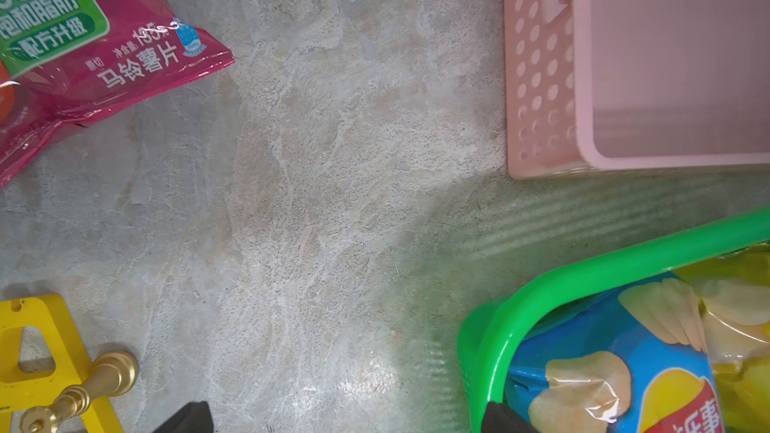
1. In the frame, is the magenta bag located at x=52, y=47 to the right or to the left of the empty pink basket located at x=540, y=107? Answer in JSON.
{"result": "left"}
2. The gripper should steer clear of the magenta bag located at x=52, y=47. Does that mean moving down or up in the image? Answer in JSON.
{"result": "down"}
